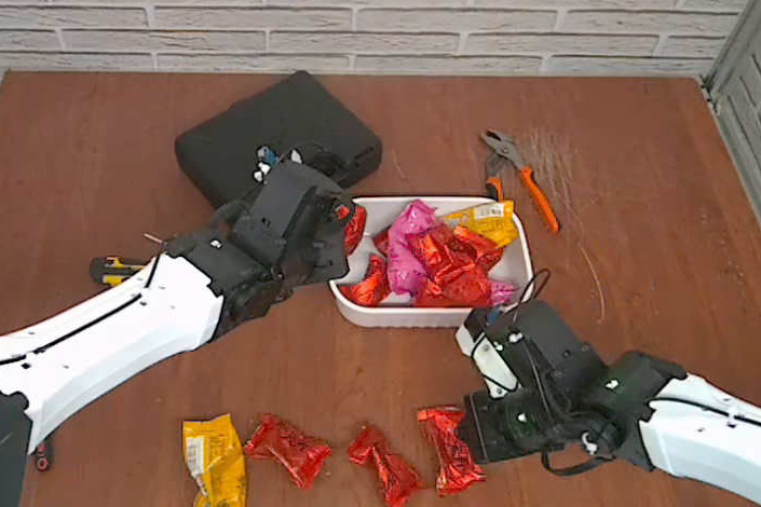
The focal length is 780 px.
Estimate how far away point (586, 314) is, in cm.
98.3
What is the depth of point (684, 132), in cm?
116.9
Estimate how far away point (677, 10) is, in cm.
117.3
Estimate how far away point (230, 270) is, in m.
0.61
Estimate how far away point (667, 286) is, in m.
1.00
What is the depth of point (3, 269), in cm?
101.7
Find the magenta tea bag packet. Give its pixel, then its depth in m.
(413, 217), 0.982 m
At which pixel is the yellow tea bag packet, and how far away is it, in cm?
(215, 451), 81.2 cm
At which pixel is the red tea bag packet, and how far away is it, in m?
(301, 457), 0.827 m
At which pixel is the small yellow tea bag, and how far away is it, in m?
(493, 219), 0.969 m
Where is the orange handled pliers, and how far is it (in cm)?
(502, 149), 113.6 cm
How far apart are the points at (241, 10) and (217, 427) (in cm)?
61.3
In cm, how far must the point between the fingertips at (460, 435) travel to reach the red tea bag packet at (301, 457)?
17.4
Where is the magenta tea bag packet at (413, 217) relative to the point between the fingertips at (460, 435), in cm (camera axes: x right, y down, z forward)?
-3.2, -22.6, 13.3
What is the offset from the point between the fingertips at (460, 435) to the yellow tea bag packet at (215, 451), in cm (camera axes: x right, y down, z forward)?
-26.2, 0.4, -3.6
